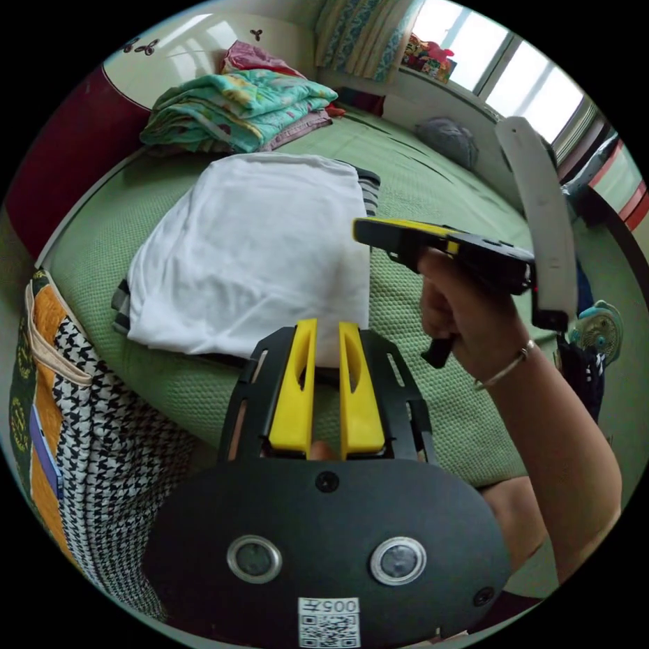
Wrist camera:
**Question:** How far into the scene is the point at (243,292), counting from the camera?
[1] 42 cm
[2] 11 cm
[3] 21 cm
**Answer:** 3

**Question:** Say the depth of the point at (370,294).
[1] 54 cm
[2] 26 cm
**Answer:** 2

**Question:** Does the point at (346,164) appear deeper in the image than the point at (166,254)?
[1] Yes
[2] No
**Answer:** 1

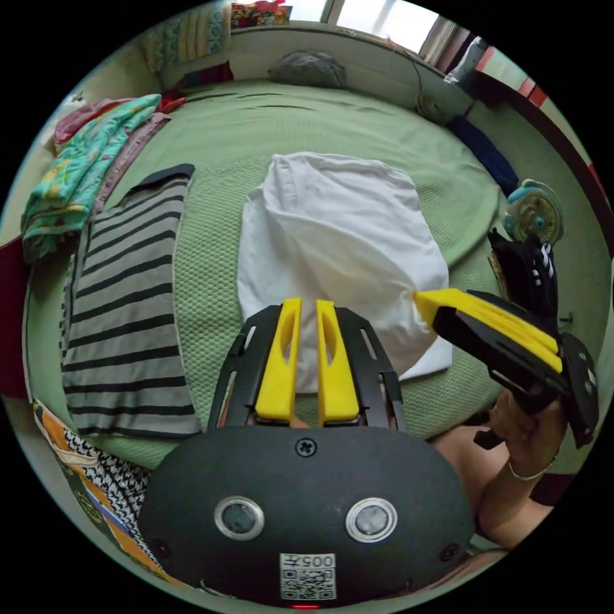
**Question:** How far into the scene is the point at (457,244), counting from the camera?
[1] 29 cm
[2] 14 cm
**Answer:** 1

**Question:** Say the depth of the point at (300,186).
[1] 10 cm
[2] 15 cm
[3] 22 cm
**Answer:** 3

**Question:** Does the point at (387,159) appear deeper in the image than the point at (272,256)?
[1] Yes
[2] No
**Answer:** 1

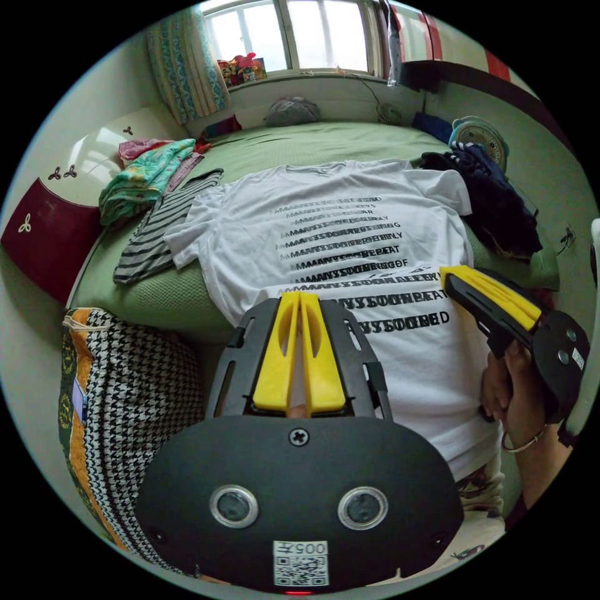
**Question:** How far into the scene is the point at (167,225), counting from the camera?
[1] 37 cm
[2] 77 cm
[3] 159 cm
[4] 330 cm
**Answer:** 1

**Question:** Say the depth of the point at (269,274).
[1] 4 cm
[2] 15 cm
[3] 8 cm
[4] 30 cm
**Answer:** 4

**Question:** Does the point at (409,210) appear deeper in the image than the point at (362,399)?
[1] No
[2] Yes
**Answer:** 2

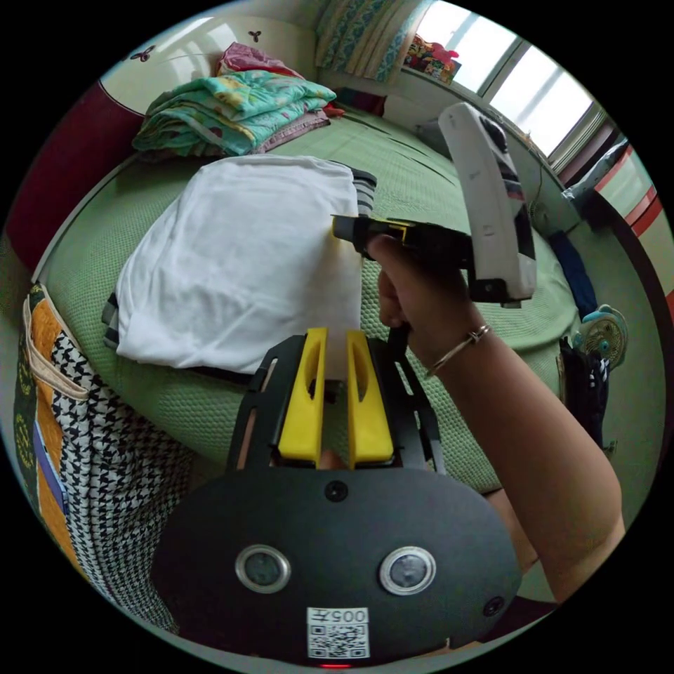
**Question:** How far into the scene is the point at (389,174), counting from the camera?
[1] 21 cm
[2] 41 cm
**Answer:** 2

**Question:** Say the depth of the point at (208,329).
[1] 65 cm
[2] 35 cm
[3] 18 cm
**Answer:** 3

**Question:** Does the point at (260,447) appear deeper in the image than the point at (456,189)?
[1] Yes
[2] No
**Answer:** 2

